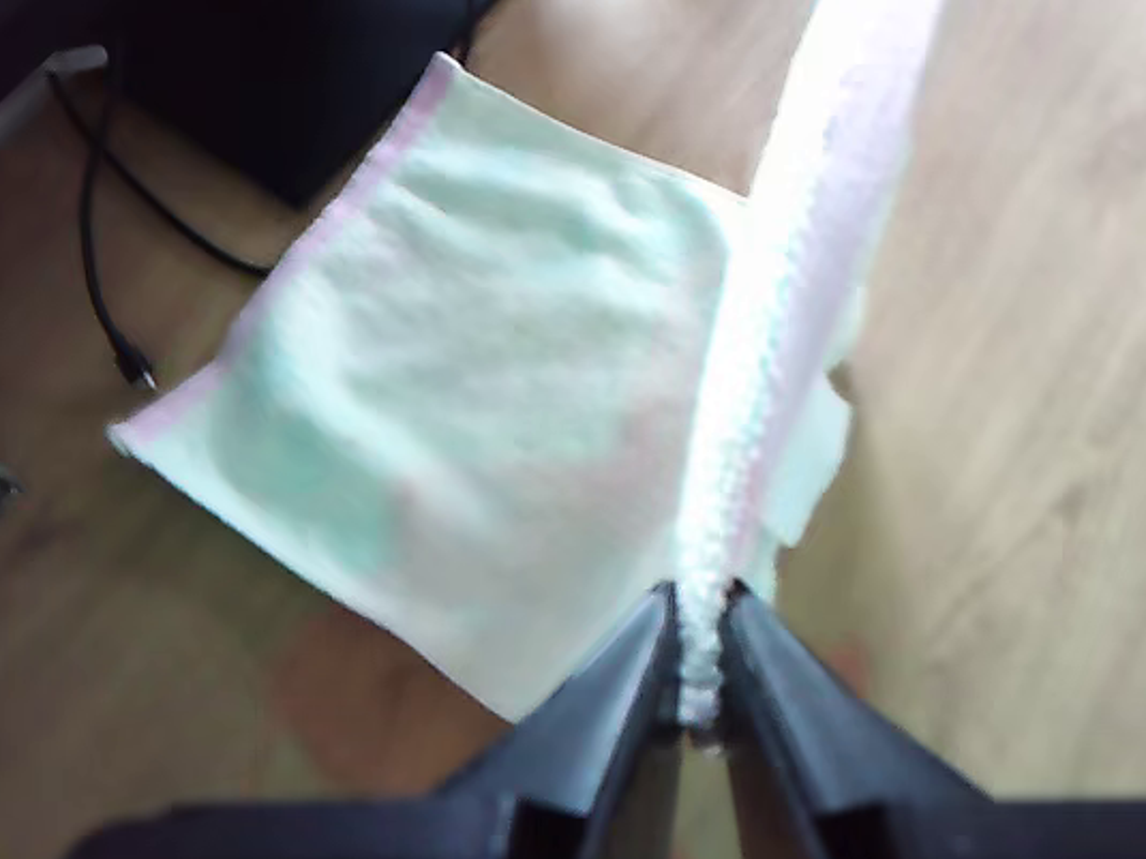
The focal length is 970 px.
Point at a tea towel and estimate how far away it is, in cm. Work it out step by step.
Position in the image: (483, 393)
Endpoints: (325, 592), (630, 155)
Size in the image = sqrt((630 - 325)**2 + (592 - 155)**2) = 533 px
True size ~ 22.7 cm
Depth = focal length * true size / size in the image = 970 * 22.7 / 533 = 41.3 cm
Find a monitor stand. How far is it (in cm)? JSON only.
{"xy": [290, 26], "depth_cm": 47.4}
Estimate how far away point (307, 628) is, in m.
0.374
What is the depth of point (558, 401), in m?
0.399
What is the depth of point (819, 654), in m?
0.353
